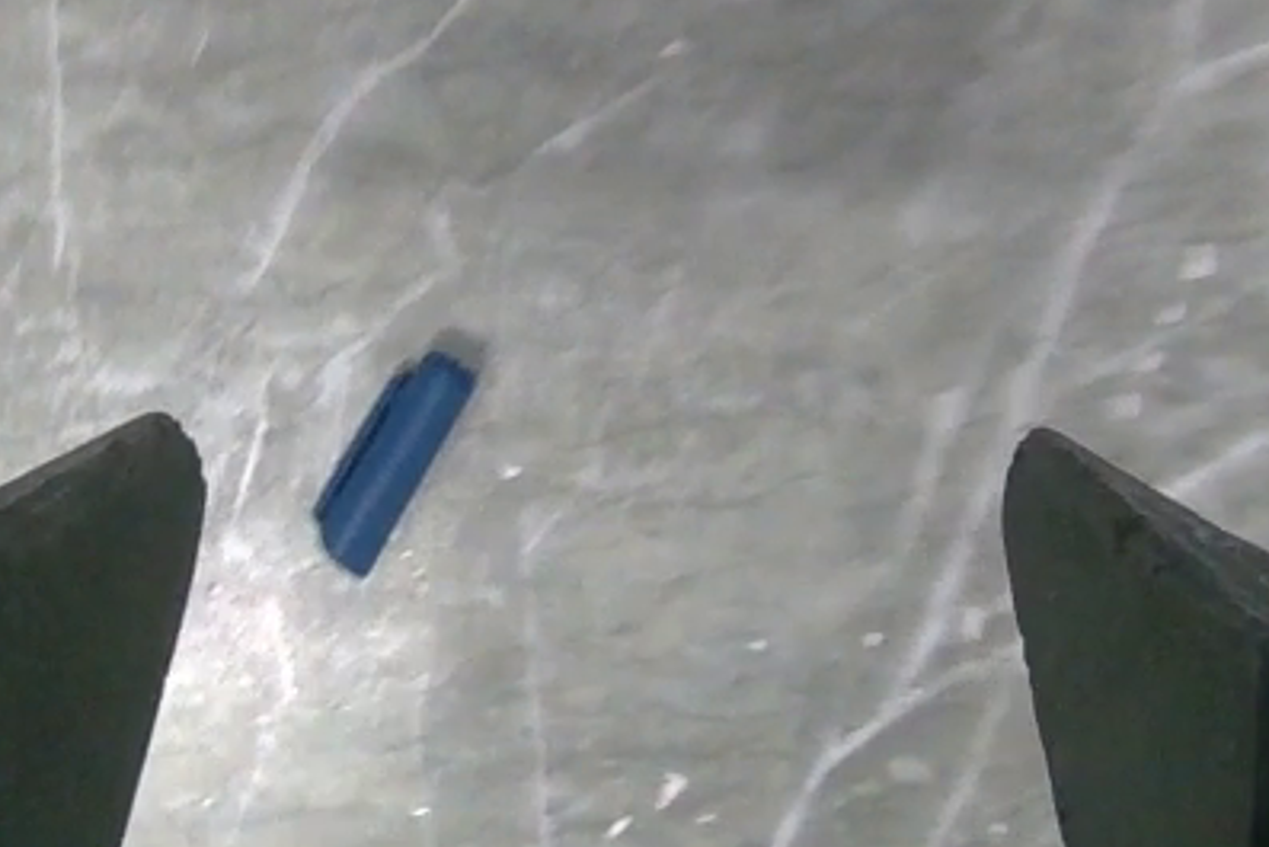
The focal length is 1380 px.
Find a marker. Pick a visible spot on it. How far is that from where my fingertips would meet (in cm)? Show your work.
Where the fingertips would meet: pixel (598, 446), depth ≈ 14.9 cm
Marker: pixel (381, 468), depth ≈ 25.2 cm
Forward = object depth − fingertip depth = 25.2 − 14.9 = 10.3 cm
Right of the fingertips ≈ -4.4 cm
Down from the fingertips ≈ 1.6 cm
Total distance = √(forward² + right² + down²) = √(10.3² + (-4.4)² + 1.6²) = 11.3 cm
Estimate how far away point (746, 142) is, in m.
0.254
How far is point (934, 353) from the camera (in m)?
0.263
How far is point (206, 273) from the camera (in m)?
0.248
